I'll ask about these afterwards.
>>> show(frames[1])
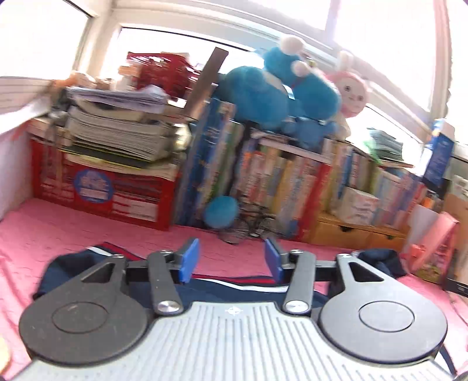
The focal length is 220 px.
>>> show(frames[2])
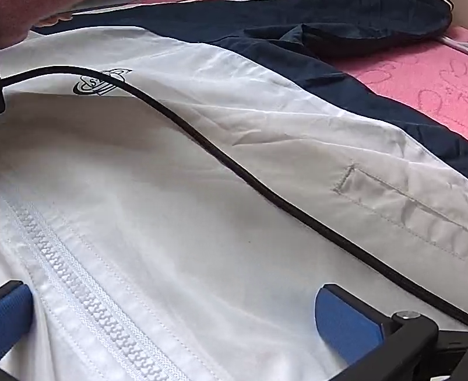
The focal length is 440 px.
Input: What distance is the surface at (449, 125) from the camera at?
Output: 29.5 cm
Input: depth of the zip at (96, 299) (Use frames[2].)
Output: 13.8 cm
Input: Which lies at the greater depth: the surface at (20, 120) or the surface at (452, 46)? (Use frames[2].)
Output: the surface at (452, 46)
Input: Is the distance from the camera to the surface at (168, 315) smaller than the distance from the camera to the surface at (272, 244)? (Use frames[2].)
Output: yes
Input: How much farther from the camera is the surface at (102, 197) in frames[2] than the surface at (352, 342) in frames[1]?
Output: 13.6 cm
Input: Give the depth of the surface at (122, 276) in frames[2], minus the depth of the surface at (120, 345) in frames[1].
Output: 10.6 cm
